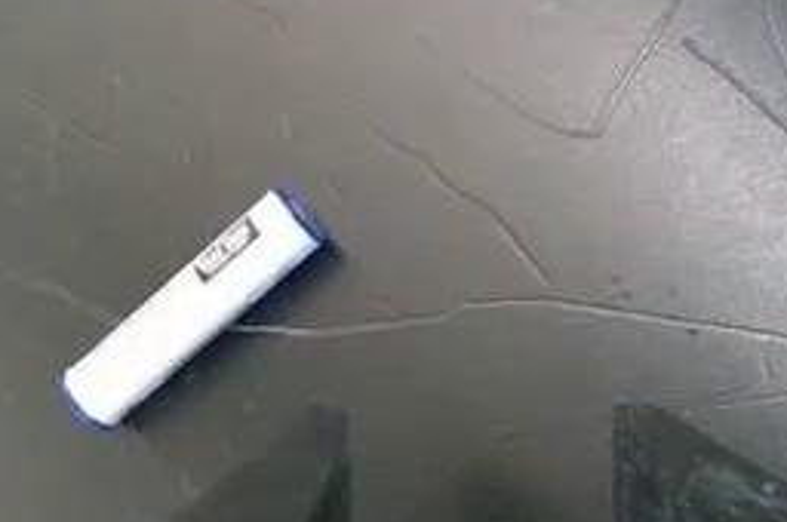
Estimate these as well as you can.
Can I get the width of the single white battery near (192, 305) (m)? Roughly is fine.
0.01 m

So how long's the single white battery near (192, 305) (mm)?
43 mm

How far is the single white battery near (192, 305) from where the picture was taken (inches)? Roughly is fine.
5 in

